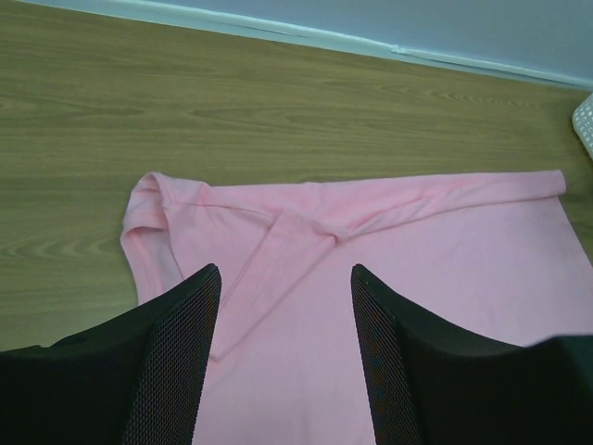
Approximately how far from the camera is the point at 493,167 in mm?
550

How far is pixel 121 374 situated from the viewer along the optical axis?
0.07 metres

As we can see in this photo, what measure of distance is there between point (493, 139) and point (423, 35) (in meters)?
0.21

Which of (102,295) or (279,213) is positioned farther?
(279,213)

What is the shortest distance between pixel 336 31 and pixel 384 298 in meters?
0.58

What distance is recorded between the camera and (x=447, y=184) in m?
0.50

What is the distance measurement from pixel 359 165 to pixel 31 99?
14.95 inches

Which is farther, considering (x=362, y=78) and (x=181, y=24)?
(x=362, y=78)

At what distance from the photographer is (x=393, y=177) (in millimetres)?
483

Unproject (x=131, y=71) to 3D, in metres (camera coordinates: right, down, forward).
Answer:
(-0.203, -0.188, 0.434)

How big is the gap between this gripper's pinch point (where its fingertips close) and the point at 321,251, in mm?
256

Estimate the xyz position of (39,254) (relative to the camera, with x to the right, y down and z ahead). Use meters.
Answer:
(-0.235, 0.024, 0.324)

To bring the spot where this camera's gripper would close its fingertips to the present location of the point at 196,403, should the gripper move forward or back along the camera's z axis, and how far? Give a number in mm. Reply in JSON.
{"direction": "back", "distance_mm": 34}

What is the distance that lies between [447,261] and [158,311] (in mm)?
417

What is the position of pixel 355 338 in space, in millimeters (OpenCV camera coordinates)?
(58, 115, 374)

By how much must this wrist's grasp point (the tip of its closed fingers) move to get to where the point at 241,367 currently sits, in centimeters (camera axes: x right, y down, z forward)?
(-4.7, 11.2, 18.3)

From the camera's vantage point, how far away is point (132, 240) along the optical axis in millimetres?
349

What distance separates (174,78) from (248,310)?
0.989 feet

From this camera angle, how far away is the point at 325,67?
0.54 meters

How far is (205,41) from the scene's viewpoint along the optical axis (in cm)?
48.9

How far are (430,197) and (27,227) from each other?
451 millimetres

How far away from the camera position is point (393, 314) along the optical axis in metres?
0.09

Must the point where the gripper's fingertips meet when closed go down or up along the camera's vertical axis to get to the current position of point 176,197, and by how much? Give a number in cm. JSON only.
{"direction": "up", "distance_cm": 4.8}

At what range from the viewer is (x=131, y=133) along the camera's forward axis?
1.315ft

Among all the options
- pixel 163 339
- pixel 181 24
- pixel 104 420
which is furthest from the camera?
pixel 181 24

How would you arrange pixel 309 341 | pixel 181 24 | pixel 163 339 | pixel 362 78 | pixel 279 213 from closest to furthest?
pixel 163 339
pixel 309 341
pixel 279 213
pixel 181 24
pixel 362 78

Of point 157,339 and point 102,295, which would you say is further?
point 102,295
